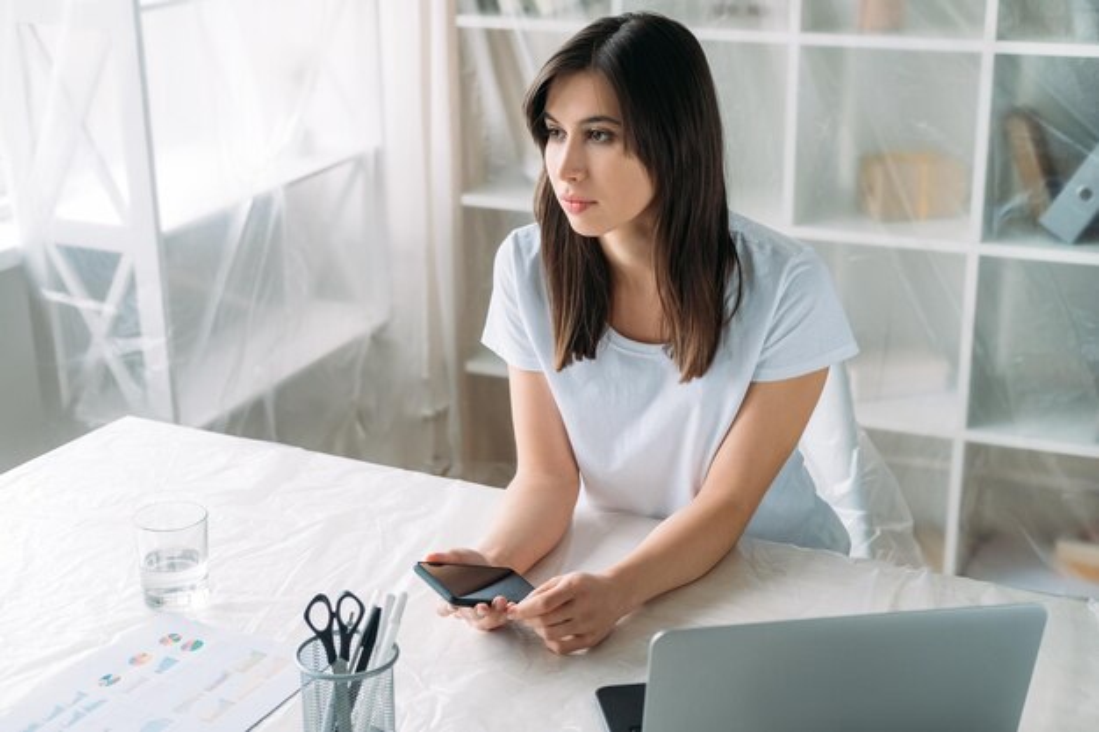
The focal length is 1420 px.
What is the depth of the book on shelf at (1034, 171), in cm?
258.0
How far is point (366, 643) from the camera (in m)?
1.157
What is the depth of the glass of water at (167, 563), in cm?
143.7
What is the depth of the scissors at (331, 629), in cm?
115.3
